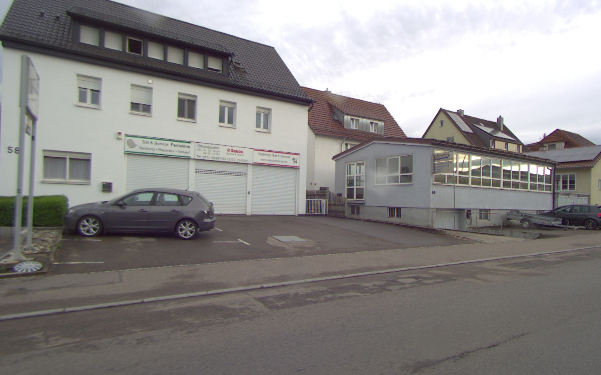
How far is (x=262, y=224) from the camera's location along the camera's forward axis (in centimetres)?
1385

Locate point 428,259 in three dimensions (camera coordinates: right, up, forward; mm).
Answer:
(3380, -1822, 9041)

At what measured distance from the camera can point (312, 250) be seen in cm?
951

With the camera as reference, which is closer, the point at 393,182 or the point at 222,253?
the point at 222,253

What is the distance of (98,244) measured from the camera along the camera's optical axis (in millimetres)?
8832

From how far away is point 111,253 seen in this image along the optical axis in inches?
322

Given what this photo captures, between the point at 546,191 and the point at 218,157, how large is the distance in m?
24.1

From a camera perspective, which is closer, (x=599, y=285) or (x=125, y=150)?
(x=599, y=285)

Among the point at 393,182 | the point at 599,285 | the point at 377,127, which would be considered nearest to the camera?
the point at 599,285

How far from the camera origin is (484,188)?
21744mm

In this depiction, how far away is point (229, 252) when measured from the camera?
8804 mm

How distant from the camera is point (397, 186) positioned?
21.0 m

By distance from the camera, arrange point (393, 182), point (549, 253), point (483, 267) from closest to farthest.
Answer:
point (483, 267) < point (549, 253) < point (393, 182)

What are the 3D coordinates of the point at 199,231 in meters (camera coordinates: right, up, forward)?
(-3.34, -1.40, 11.43)

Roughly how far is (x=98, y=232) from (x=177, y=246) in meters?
2.81

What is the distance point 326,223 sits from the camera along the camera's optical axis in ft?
49.5

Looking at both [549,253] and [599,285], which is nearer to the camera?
[599,285]

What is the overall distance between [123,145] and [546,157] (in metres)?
34.0

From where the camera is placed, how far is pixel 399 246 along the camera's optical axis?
1053 cm

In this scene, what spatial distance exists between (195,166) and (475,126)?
3577cm

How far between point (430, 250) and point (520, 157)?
1810 centimetres

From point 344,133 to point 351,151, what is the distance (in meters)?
5.93

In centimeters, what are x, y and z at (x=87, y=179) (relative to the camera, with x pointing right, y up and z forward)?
(-948, 35, 1560)
